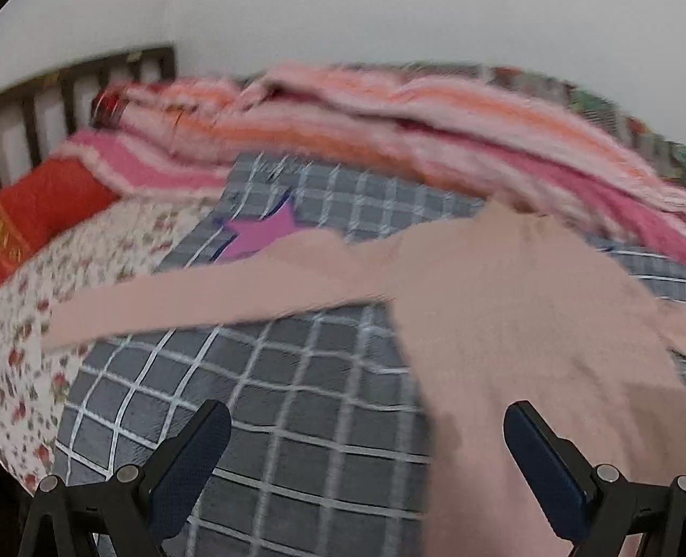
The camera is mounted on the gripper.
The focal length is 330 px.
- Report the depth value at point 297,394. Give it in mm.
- 231 mm
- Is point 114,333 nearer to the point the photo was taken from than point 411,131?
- Yes
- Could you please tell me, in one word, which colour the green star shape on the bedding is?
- Purple
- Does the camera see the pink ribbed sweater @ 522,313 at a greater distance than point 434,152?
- No
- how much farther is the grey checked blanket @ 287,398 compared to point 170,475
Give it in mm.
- 164 mm
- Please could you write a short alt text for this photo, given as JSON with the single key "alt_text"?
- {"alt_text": "A pale pink long-sleeved top laid on a bed, with striped bedding behind it and two dark gripper fingers in the foreground."}
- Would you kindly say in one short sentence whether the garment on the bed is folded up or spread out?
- The garment is spread out with a sleeve stretched to the side.
